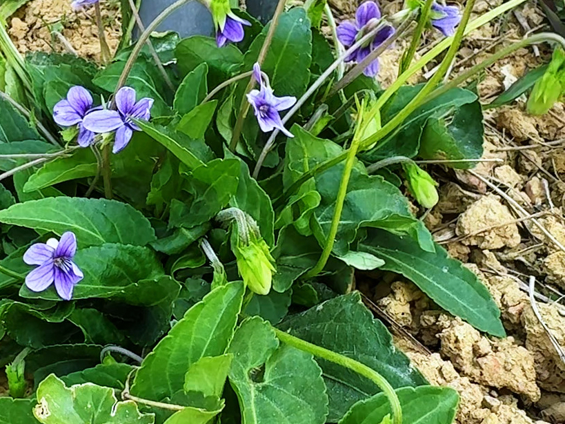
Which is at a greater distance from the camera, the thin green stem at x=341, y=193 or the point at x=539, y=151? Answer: The point at x=539, y=151.
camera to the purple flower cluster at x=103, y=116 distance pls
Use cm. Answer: 29.7 centimetres.
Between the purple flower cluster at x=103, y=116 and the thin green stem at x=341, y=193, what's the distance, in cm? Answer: 5.4 centimetres.
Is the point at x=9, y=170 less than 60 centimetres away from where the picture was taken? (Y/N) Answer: Y.
